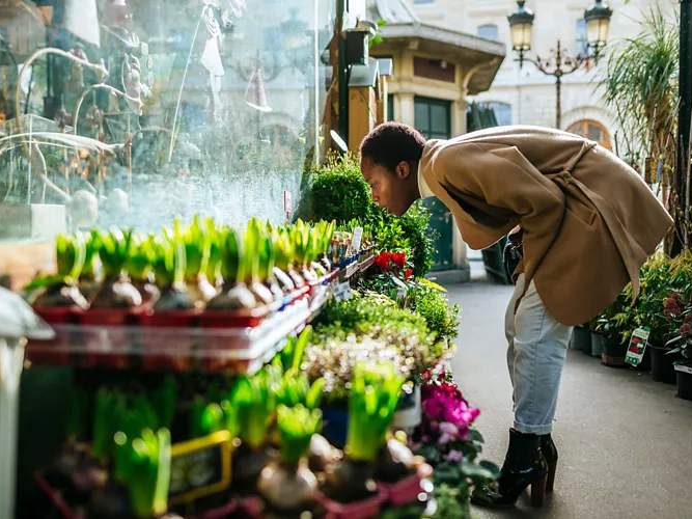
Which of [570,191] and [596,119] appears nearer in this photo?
[570,191]

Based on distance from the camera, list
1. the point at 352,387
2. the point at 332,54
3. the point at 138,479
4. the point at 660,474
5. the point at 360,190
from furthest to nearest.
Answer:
the point at 332,54
the point at 360,190
the point at 660,474
the point at 352,387
the point at 138,479

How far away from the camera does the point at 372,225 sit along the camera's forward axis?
5.22 metres

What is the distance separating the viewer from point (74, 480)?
1.37 metres

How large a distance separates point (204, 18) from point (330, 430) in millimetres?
2361

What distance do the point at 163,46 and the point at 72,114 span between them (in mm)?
836

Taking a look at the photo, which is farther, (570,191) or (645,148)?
(645,148)

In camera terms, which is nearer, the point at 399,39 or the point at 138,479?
the point at 138,479

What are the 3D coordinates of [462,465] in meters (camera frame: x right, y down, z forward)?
(0.34, 0.60, 1.96)

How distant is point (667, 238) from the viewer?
6319 mm

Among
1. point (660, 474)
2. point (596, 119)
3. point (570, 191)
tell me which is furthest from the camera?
point (596, 119)

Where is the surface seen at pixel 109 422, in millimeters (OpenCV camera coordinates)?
(-485, 335, 1367)

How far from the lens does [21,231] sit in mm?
1856

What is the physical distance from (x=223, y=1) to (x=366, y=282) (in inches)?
74.9

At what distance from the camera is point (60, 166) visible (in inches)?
83.0

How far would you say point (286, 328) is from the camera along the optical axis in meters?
1.83

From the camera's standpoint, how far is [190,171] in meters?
3.13

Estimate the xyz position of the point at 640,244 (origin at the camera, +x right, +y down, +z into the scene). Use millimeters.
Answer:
(1300, -66, 3001)

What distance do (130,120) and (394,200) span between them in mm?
1304

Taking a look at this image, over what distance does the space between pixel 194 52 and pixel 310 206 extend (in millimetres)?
2297

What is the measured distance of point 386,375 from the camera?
1709mm

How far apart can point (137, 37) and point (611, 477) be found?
301cm

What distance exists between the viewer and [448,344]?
4.32 meters
